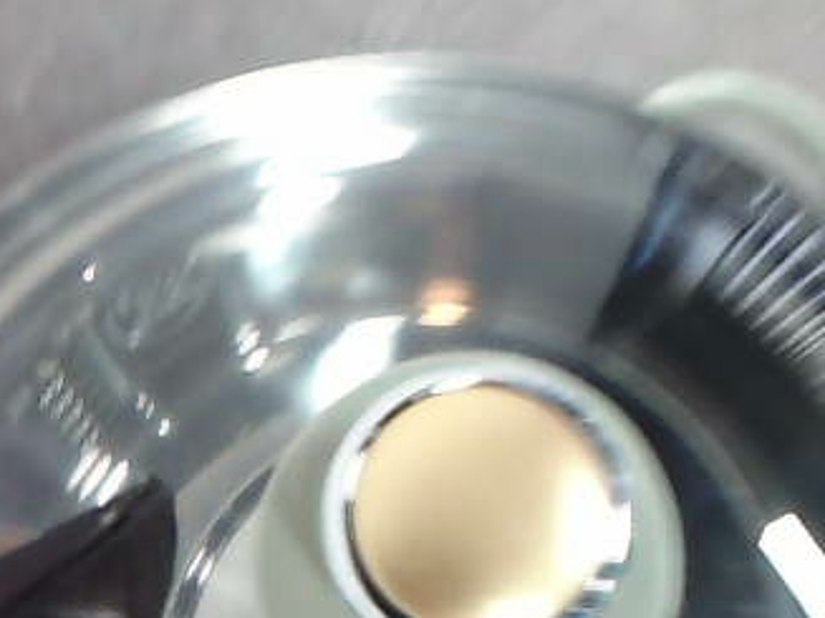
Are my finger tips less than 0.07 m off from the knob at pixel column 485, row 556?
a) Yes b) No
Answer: a
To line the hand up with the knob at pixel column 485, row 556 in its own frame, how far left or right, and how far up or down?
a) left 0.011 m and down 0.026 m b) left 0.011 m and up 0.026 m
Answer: a
